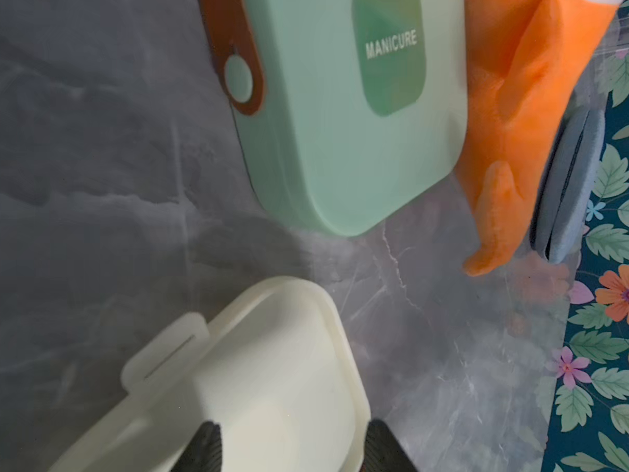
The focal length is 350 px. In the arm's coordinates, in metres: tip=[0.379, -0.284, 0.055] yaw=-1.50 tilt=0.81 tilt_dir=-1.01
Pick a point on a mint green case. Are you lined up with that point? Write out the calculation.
Mint green case: at (319, 105)
Going straight down, the gripper lands at: (240, 392)
Error right in the image ≈ 0.014 m
Error up in the image ≈ 0.085 m
Image right, in the arm's axes = (cos(yaw), sin(yaw)) = (cos(-1.50), sin(-1.50)) = (0.071, -0.997)
Image up, in the arm's axes = (-sin(yaw), cos(yaw)) = (0.997, 0.071)
Move = error right × image right + error up × image up = 0.014 × (0.071, -0.997) + 0.085 × (0.997, 0.071) = (0.086, -0.008) m
Goal = tip + move = (0.379, -0.284) + (0.086, -0.008) = (0.465, -0.292) m
Distance to move = √(0.086² + (-0.008)²) = 0.086 m
Lined up (within 0.02 m)? 0.086 ≥ 0.02, so no
